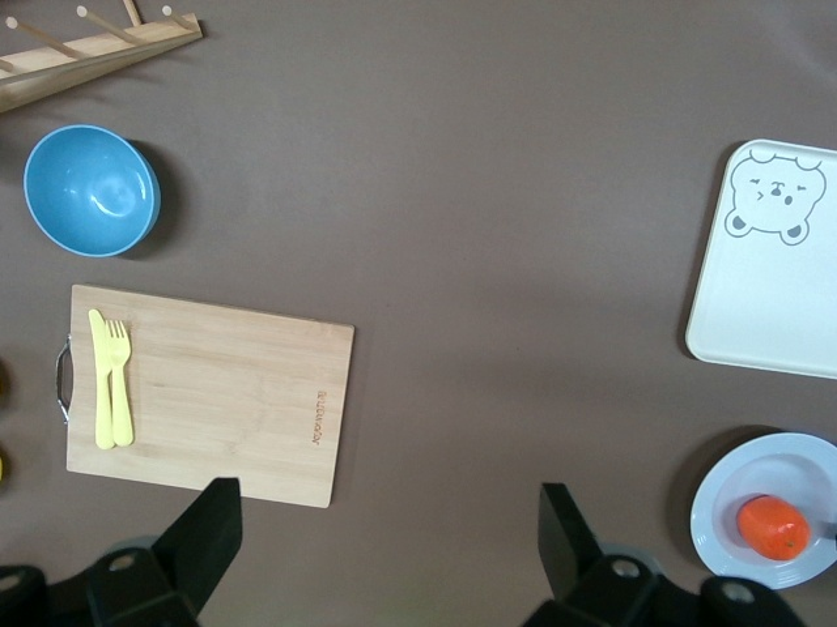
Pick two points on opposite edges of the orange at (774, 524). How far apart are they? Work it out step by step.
Actual span ≈ 7.1 cm
Opposite edges: (752, 547), (793, 507)
Span in pixels = √((793 − 752)² + (547 − 507)²) = 57 px
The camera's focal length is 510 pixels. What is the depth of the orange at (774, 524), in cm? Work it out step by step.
Depth = focal length × actual span ÷ span in pixels = 510 × 7.1 ÷ 57 = 63.5 cm
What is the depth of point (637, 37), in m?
0.56
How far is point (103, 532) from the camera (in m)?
0.65
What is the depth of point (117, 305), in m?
0.59
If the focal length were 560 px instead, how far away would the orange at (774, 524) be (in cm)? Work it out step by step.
Depth = focal length × actual span ÷ span in pixels = 560 × 7.1 ÷ 57 = 69.8 cm
